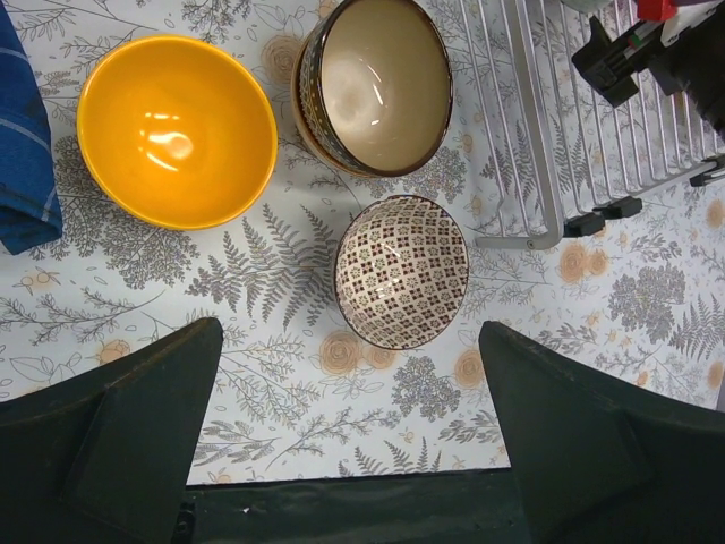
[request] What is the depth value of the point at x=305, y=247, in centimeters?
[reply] around 36.0 centimeters
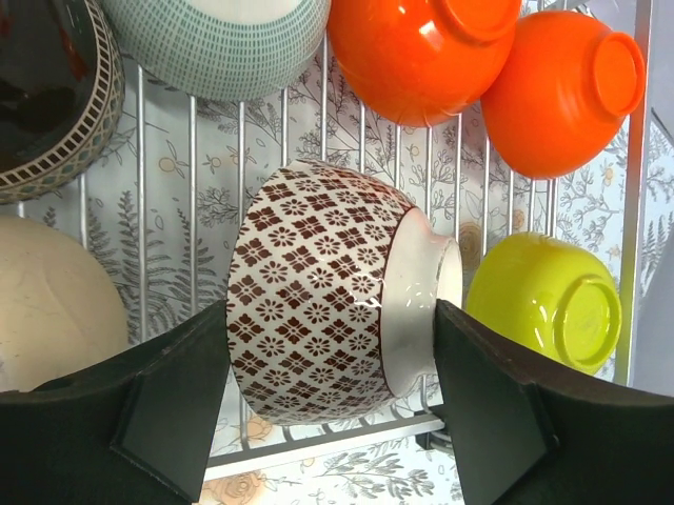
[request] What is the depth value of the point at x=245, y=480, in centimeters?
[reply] around 26.8 centimeters
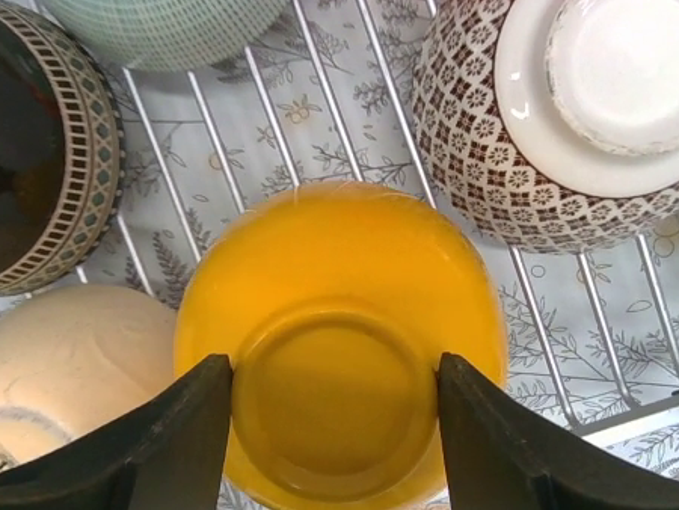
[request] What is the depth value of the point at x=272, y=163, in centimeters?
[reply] around 27.3 centimeters
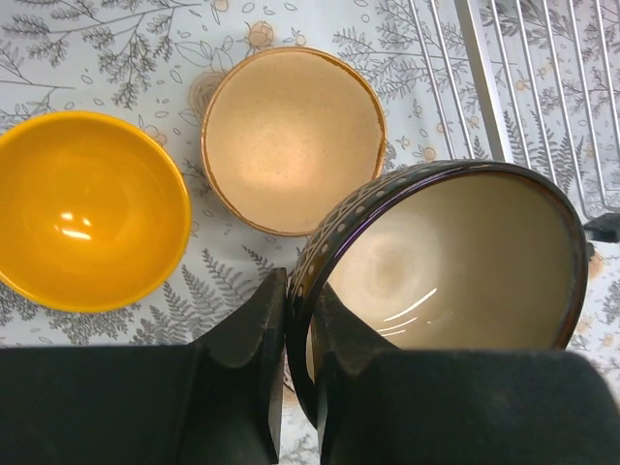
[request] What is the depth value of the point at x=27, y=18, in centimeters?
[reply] around 23.3 centimeters
